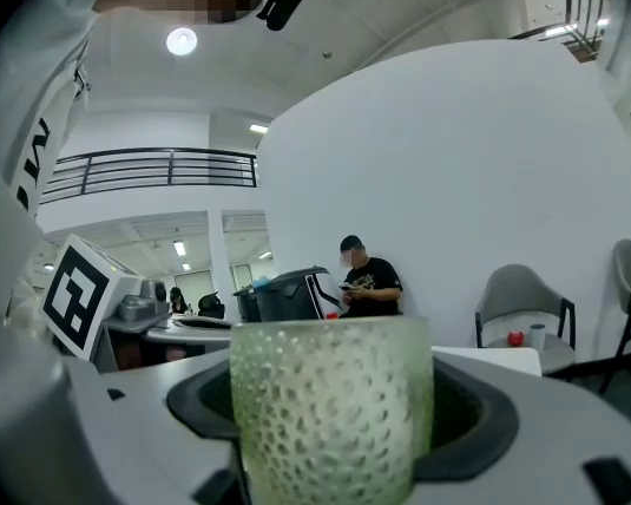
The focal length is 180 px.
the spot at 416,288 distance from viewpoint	1.145 metres.
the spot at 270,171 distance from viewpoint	2.721 metres.
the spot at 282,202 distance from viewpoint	2.487 metres.
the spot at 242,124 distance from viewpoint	4.180 metres.
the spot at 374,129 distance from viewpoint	1.277 metres.
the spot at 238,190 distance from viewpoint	2.877 metres.
